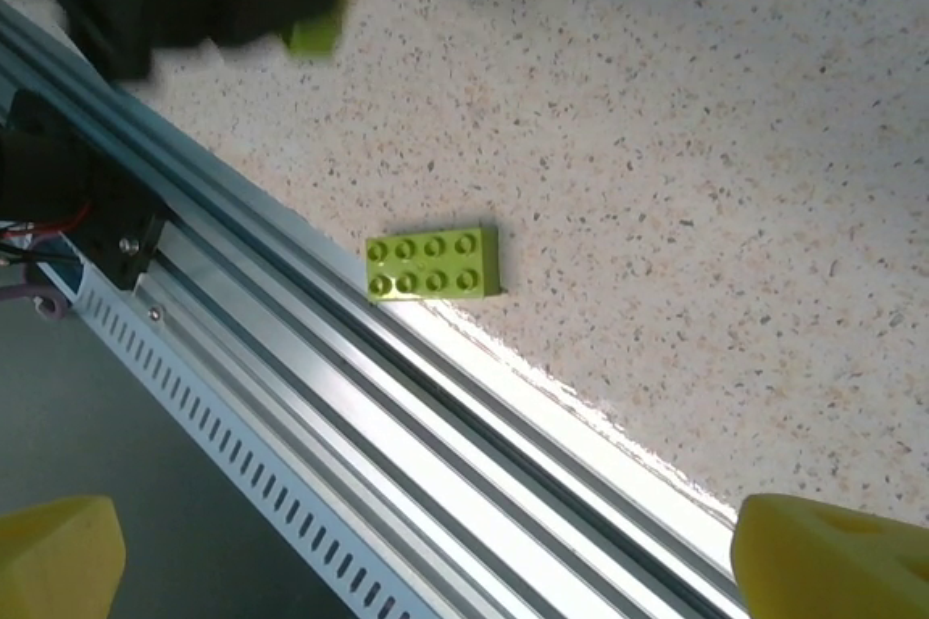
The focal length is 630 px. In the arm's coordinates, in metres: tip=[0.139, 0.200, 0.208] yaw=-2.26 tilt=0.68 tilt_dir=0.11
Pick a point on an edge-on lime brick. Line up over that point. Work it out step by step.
Edge-on lime brick: at (436, 265)
Spot straight below the gripper: (661, 371)
Gap right in the picture ≈ -0.097 m
Gap up in the picture ≈ 0.047 m
Picture right, in the arm's axes = (cos(yaw), sin(yaw)) = (cos(-2.26), sin(-2.26)) = (-0.636, -0.772)
Picture up, in the arm's axes = (-sin(yaw), cos(yaw)) = (0.772, -0.636)
Move = gap right × picture right + gap up × picture up = -0.097 × (-0.636, -0.772) + 0.047 × (0.772, -0.636) = (0.098, 0.045) m
New position = tip + move = (0.139, 0.200) + (0.098, 0.045) = (0.237, 0.245) m
Length of the move = √(0.098² + 0.045²) = 0.108 m
Already lined up (within 0.02 m)? 0.108 ≥ 0.02, so no
